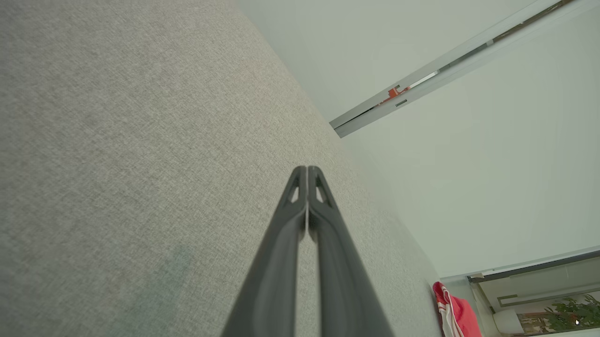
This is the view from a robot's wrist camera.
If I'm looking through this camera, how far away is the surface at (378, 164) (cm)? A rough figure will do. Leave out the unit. 84
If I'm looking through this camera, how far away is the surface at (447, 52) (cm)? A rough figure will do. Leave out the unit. 59
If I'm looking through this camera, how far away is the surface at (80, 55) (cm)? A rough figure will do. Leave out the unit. 14
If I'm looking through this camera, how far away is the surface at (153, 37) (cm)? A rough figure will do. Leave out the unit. 19
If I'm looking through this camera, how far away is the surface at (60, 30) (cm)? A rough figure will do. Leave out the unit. 14
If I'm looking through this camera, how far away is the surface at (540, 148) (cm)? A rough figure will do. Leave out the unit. 69
